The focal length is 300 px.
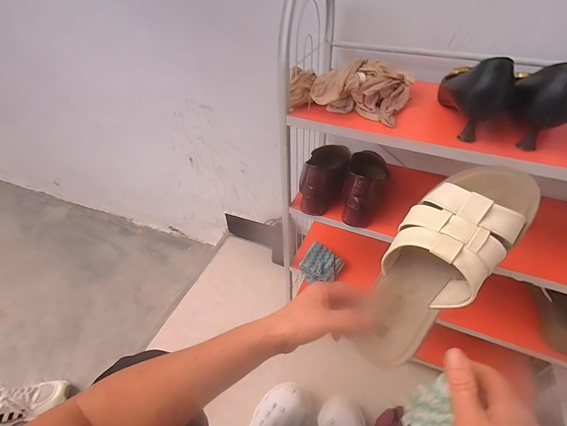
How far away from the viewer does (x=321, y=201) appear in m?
0.562

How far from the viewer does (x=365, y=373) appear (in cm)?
77.1

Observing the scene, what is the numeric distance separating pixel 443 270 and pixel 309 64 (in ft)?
1.316

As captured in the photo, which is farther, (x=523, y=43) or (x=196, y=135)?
(x=196, y=135)

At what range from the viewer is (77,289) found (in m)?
1.255

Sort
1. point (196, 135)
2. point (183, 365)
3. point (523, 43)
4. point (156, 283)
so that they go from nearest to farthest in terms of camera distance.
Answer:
1. point (183, 365)
2. point (523, 43)
3. point (196, 135)
4. point (156, 283)

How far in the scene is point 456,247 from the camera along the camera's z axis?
27.3 centimetres

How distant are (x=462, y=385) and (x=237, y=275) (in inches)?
32.11

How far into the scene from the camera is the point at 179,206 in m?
1.230

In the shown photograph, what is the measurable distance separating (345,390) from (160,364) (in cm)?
62.5

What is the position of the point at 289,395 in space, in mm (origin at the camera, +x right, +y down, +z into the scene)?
(13, 422, 694)

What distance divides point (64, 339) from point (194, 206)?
64.3 cm

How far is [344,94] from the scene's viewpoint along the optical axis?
0.466m

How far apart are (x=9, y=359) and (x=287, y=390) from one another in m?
0.935

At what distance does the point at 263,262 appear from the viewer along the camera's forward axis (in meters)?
1.032

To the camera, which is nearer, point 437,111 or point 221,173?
point 437,111

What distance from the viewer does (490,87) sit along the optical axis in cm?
34.9

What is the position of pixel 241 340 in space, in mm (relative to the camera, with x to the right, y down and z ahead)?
(-45, 138, 325)

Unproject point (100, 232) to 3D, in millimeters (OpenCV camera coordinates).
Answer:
(-856, 89, 1405)

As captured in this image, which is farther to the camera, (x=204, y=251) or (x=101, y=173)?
(x=101, y=173)

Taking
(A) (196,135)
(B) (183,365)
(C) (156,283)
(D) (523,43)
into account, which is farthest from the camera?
(C) (156,283)

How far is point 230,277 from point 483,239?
0.844 meters

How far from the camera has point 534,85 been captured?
0.347 m
